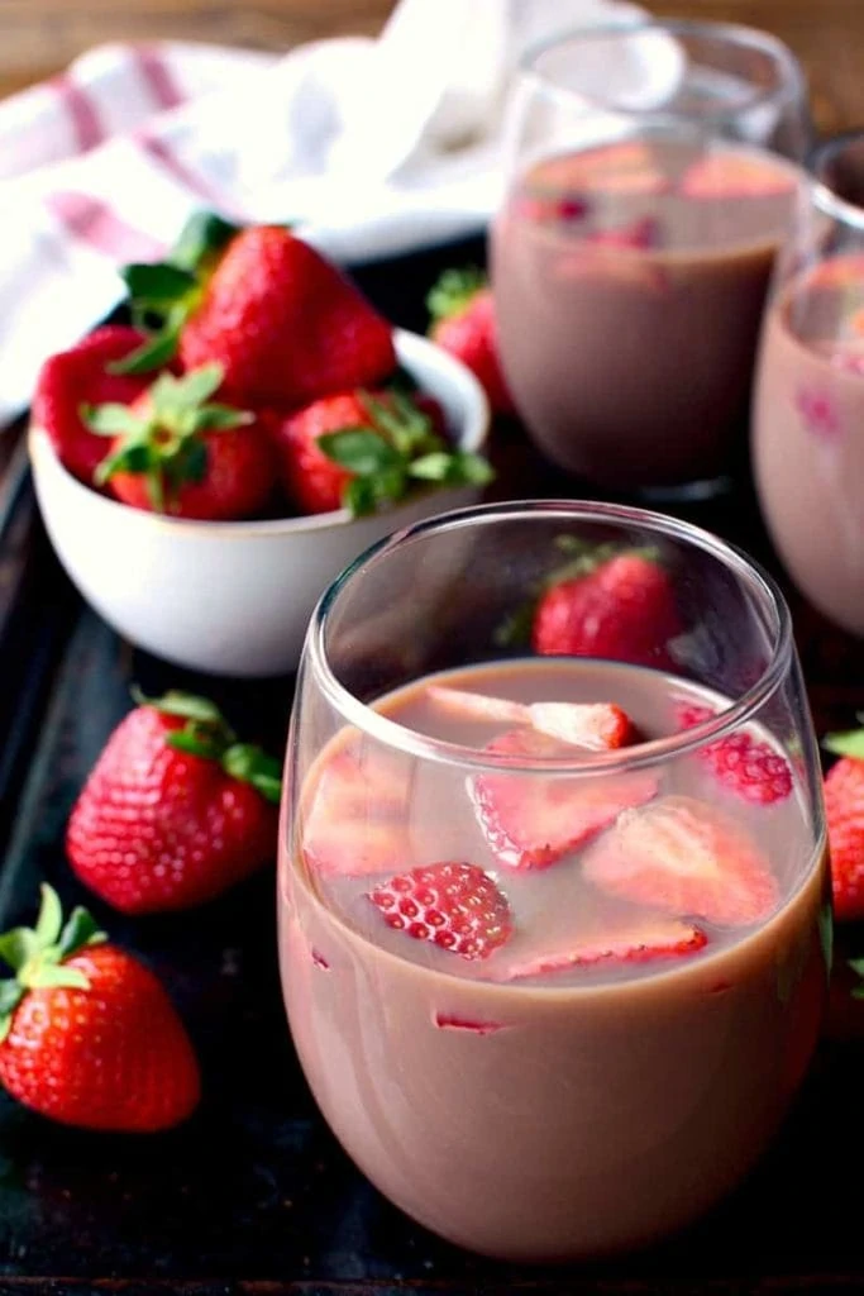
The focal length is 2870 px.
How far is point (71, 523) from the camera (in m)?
0.656
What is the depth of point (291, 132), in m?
0.883
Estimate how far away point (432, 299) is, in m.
0.803
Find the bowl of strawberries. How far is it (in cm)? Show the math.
Pixel: (244, 446)
Endpoints: (72, 579), (399, 329)
Size in pixels = √((399 − 72)² + (579 − 329)²) = 412 px
Actual size ≈ 9.4 cm
Depth = focal length × actual size / size in pixels = 2870 × 9.4 / 412 = 65.5 cm
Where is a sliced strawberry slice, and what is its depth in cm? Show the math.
Pixel: (543, 715)
Endpoints: (426, 692), (631, 732)
Size in pixels = √((631 − 426)² + (732 − 692)²) = 209 px
Actual size ≈ 3.7 cm
Depth = focal length × actual size / size in pixels = 2870 × 3.7 / 209 = 50.8 cm
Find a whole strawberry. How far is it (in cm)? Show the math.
Pixel: (266, 319)
Endpoints: (128, 282), (395, 356)
Size in pixels = √((395 − 128)² + (356 − 282)²) = 277 px
Actual size ≈ 6.4 cm
Depth = focal length × actual size / size in pixels = 2870 × 6.4 / 277 = 66.3 cm
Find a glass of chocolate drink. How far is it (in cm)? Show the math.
Pixel: (553, 875)
Endpoints: (548, 506), (558, 1258)
Size in pixels = √((558 − 548)² + (1258 − 506)²) = 752 px
Actual size ≈ 12.6 cm
Depth = focal length × actual size / size in pixels = 2870 × 12.6 / 752 = 48.1 cm
